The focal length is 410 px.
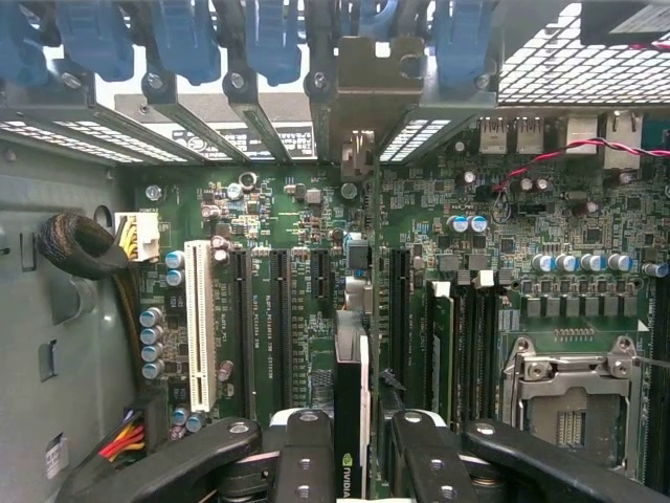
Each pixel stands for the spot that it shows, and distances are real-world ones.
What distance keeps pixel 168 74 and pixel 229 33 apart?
0.062ft

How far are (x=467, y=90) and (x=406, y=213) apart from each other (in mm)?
113

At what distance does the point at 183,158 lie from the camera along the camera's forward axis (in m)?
0.19

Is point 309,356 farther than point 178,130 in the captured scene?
Yes

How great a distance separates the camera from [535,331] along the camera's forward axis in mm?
219

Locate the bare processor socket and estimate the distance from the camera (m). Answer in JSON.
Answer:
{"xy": [565, 398], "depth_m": 0.220}

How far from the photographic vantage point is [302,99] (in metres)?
0.21

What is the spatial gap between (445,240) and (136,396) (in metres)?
0.18

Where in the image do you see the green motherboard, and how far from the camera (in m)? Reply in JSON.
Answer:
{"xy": [314, 272], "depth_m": 0.214}

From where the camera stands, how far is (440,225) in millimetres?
214

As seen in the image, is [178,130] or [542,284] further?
[542,284]

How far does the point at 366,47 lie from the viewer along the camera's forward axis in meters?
0.10

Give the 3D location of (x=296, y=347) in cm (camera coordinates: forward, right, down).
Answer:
(21.8, -2.0, 4.8)

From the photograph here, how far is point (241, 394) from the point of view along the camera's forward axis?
8.61 inches

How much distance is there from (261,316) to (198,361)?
0.04 meters

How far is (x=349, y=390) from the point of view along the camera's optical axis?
12.7 centimetres

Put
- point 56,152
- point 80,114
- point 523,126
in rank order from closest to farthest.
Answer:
point 80,114
point 56,152
point 523,126

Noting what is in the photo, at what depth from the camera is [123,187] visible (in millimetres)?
208

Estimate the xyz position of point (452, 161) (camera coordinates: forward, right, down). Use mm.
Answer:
(210, 60, -48)
